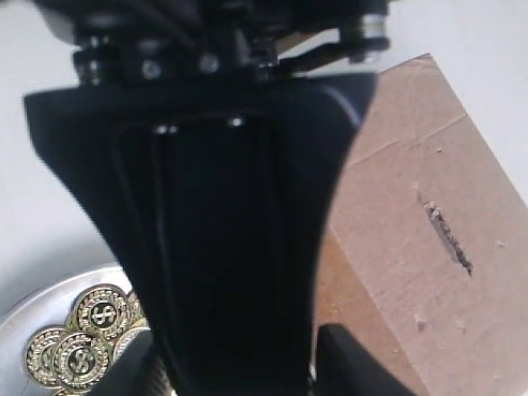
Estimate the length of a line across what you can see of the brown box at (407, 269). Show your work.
Actual span ≈ 14.1 cm
Endpoints: (324, 322), (520, 197)
Apparent span = √((520 - 324)² + (322 - 197)²) = 232 px
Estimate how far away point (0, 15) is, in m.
0.354
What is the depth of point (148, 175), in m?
0.081
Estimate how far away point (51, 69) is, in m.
0.356
